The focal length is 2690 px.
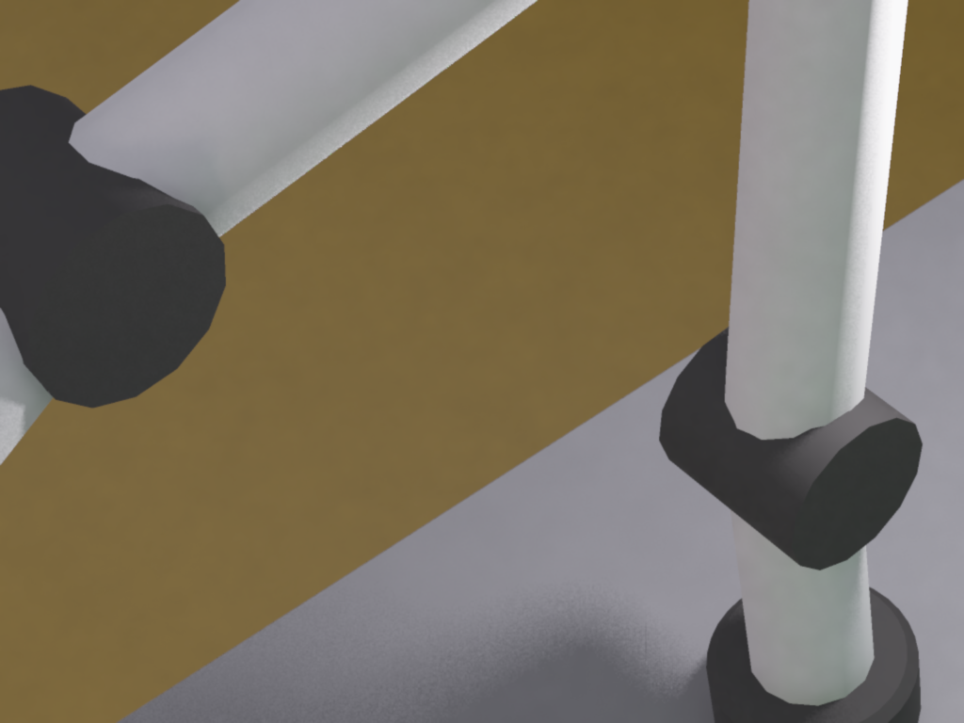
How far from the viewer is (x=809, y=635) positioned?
3.020 feet

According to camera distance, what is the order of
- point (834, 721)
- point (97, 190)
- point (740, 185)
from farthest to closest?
point (834, 721), point (740, 185), point (97, 190)

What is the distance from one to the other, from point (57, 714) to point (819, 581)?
1.21 metres

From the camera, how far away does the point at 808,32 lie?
2.434 ft

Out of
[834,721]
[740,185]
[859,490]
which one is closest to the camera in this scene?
[740,185]

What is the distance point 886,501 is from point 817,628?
0.216 ft

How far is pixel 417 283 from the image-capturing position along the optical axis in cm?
225.0

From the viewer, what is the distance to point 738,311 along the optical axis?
2.716 feet

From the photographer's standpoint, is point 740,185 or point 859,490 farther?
point 859,490

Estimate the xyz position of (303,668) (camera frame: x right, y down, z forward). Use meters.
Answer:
(-0.069, 0.119, 1.040)

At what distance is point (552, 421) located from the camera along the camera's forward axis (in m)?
2.13

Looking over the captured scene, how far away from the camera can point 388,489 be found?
83.05 inches

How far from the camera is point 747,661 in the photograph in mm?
969

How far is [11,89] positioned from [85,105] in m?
1.80

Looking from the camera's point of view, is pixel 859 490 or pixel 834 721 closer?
pixel 859 490

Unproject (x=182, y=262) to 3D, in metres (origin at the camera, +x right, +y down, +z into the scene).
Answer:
(-0.074, -0.025, 0.666)

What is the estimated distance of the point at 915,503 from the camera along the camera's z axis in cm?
104.7

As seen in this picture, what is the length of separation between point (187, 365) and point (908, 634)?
1325 mm

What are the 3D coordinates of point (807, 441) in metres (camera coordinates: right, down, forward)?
(0.102, 0.025, 0.842)

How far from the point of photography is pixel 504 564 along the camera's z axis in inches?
41.66

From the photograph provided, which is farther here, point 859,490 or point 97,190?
point 859,490

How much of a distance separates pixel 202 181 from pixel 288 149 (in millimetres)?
23

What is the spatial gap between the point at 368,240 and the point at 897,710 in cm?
138.3
